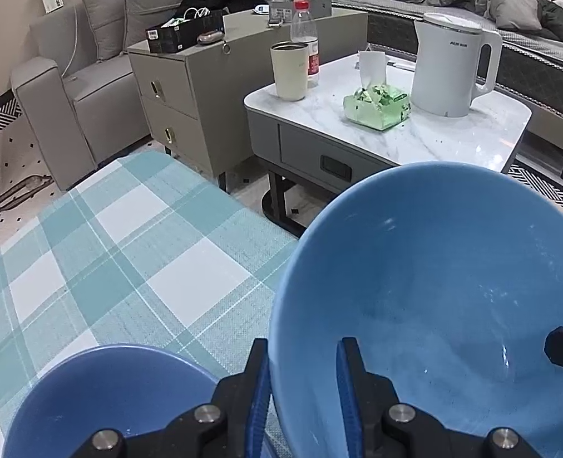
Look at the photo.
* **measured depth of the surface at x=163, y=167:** 44.8 cm
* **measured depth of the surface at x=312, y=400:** 12.6 cm
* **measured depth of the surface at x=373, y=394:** 8.3 cm
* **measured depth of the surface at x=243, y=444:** 6.8 cm
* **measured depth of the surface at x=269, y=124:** 74.8 cm
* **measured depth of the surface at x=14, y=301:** 30.8 cm
